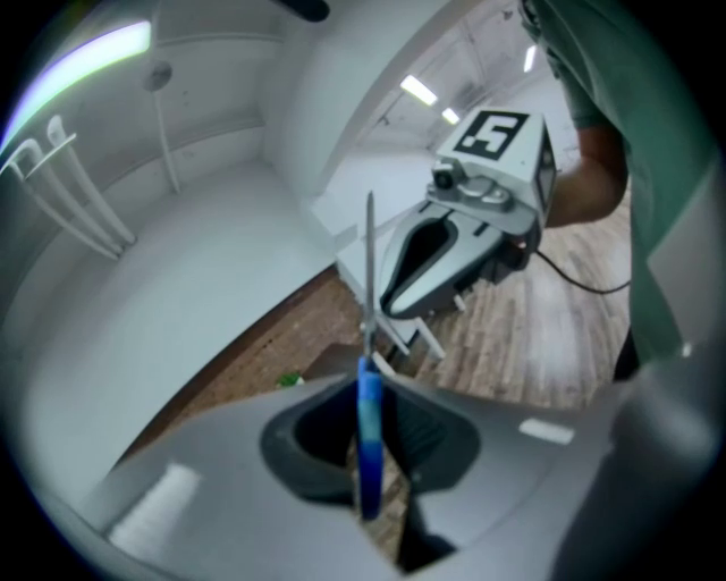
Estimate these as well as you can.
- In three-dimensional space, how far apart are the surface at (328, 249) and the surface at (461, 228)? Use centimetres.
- Roughly 179.8 centimetres in a straight line.
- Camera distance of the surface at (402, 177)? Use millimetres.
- It's roughly 3129 millimetres from the lens.
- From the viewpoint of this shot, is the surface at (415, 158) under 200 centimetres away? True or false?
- false
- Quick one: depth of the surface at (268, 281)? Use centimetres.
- 143.2 centimetres.
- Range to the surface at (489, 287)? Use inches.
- Maybe 74.1 inches.
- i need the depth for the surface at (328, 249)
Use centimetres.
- Around 180.5 centimetres.
